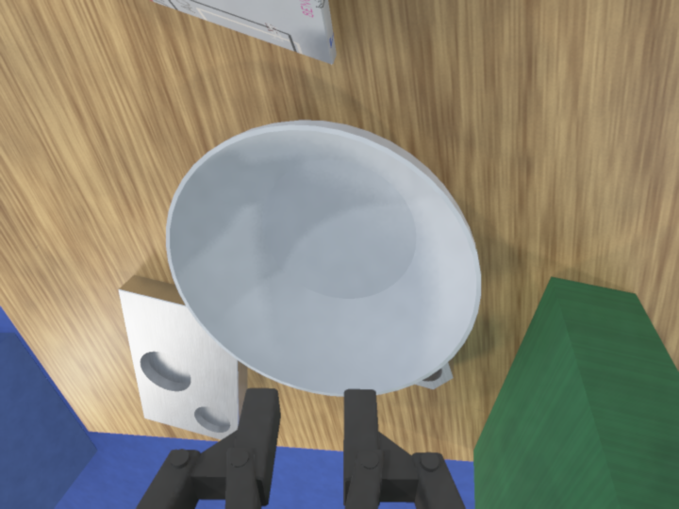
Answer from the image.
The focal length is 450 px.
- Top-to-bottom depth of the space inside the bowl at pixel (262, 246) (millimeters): 43
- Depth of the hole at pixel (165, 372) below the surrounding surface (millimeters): 8
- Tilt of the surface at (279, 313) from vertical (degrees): 40
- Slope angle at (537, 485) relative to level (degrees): 90
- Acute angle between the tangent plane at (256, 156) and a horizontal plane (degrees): 50
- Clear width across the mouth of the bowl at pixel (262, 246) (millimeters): 131
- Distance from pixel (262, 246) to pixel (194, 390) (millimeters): 125
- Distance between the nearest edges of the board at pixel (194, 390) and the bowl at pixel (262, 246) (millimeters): 18
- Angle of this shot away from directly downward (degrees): 34
